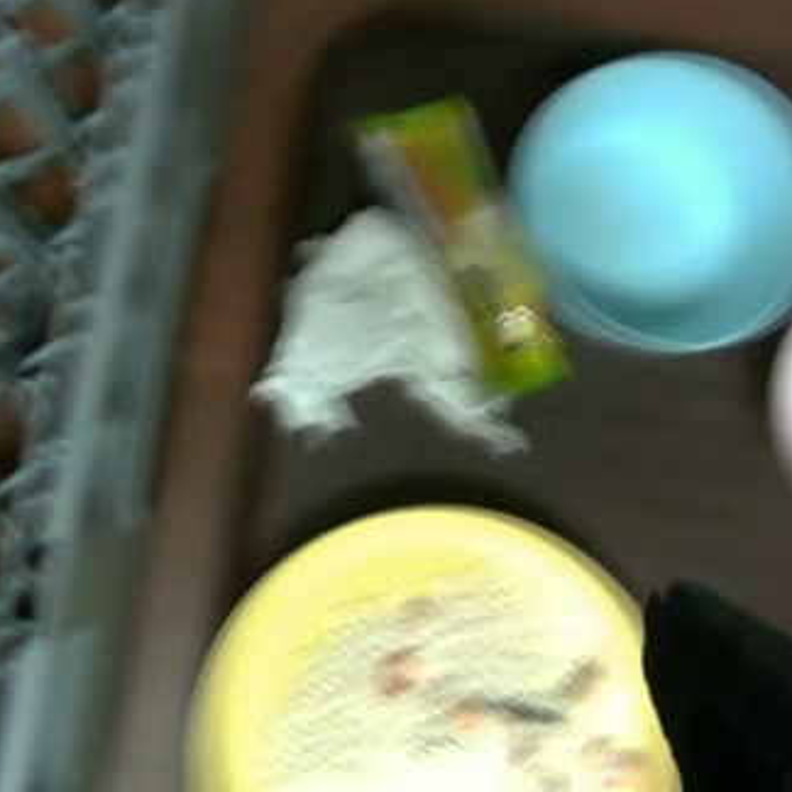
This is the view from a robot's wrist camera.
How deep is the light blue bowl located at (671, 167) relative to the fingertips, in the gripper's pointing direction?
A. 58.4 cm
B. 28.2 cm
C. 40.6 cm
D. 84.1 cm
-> B
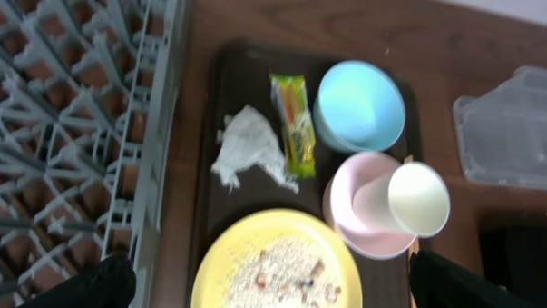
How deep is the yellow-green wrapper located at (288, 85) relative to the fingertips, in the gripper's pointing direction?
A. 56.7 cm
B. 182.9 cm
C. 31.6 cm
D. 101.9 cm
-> C
